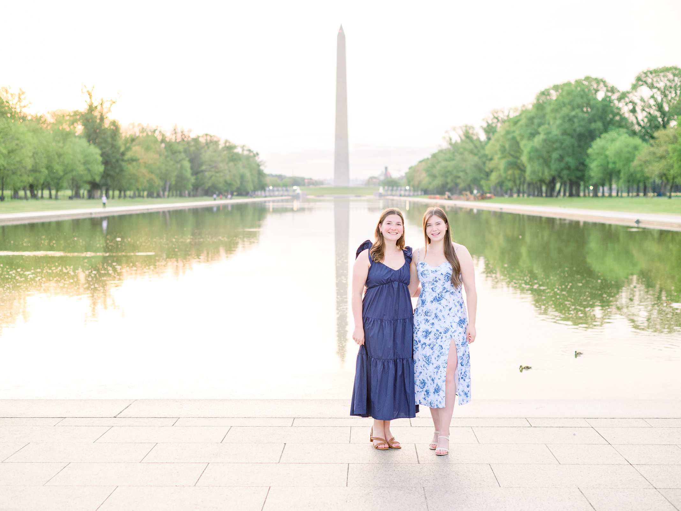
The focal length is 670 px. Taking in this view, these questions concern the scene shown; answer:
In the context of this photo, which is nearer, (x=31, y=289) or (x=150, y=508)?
(x=150, y=508)

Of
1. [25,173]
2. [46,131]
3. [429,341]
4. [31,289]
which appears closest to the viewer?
[429,341]

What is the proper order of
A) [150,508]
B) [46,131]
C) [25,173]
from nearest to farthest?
[150,508] < [25,173] < [46,131]

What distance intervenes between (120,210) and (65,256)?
35.4m

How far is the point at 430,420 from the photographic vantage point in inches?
193

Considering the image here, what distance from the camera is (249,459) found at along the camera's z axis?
4.01 meters

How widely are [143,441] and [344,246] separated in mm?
16474

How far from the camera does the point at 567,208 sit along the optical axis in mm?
51400

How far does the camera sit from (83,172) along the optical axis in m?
68.9

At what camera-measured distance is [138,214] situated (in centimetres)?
4830

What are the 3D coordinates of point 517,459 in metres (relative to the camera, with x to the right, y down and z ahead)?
(1.06, 1.22, 4.00)

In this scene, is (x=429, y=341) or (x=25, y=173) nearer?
(x=429, y=341)

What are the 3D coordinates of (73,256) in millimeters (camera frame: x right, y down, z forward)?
(-7118, 17, 17762)

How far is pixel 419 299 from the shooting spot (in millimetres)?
4440

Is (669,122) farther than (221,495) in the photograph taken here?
Yes

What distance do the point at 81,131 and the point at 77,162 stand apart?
34.5 feet

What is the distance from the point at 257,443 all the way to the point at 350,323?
5240mm

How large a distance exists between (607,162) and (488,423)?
2448 inches

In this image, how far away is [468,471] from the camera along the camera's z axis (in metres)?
3.88

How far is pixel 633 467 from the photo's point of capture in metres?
3.88

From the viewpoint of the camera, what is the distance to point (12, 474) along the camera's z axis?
3790 millimetres

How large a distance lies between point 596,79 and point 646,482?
240 feet

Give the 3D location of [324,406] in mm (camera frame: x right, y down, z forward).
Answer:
(-119, 1148, 5081)
